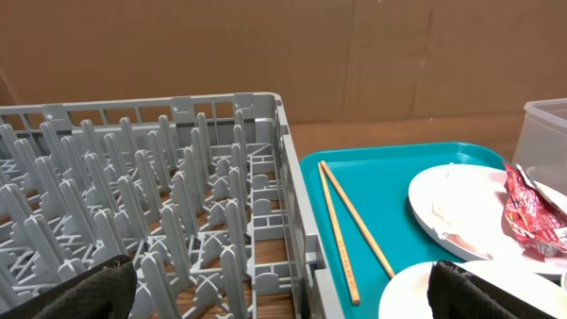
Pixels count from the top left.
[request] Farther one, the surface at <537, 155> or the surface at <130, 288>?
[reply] The surface at <537, 155>.
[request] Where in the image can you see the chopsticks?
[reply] <338, 229>
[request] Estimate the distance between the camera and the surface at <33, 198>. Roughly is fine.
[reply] 39 centimetres.
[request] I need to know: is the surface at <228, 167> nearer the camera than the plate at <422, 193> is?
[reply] No.
